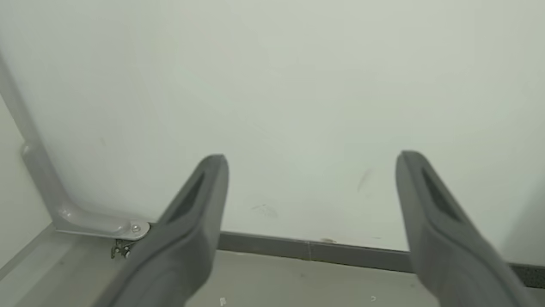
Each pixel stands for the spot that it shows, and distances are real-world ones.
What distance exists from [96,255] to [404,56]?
2.335 feet

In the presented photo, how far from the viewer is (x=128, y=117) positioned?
0.71 m

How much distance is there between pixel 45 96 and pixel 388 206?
0.61 meters

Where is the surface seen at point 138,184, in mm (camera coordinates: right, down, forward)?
(-247, 57, 800)

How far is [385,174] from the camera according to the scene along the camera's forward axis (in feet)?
2.03

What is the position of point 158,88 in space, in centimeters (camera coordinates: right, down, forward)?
(-17.4, -10.1, 66.0)

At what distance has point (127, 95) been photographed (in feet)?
2.25

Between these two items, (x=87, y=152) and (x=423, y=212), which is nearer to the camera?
(x=423, y=212)

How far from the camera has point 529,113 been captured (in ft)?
1.63

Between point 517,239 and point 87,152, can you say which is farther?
point 87,152

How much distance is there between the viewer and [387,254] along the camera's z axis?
70.7cm

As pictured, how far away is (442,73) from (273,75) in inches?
8.60

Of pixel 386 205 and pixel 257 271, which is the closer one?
pixel 386 205

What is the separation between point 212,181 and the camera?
9.9cm

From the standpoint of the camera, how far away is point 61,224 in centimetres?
83.3

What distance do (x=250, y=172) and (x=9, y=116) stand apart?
0.43m

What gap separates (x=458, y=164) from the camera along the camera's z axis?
570 millimetres

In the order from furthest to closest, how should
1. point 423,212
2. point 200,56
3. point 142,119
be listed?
point 142,119 → point 200,56 → point 423,212

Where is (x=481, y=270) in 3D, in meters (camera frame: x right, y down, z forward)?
(0.037, 0.020, 0.072)

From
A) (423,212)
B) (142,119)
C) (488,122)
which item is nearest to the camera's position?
(423,212)

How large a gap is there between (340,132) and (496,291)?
53.9 cm

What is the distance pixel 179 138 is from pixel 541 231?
0.57 meters

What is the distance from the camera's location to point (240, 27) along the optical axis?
1.833ft
